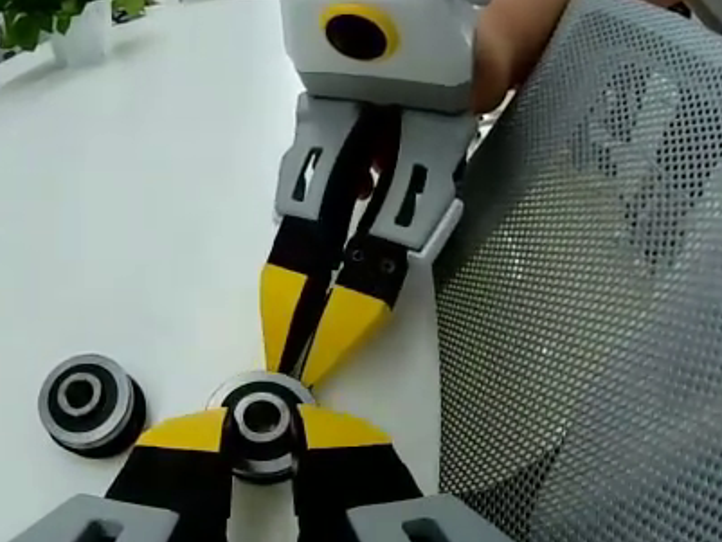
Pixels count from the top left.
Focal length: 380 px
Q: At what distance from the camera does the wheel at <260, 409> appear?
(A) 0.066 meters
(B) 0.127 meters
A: B
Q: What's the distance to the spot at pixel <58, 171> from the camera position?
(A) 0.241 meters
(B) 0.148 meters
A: A
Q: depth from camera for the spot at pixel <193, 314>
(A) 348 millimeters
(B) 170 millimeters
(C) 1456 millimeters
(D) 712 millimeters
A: B
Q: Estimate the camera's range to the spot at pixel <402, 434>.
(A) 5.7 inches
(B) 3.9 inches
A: A
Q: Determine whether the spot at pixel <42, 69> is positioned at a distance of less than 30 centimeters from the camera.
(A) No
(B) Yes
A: A
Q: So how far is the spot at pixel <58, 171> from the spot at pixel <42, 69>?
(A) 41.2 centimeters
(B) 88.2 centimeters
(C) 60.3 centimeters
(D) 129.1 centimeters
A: C
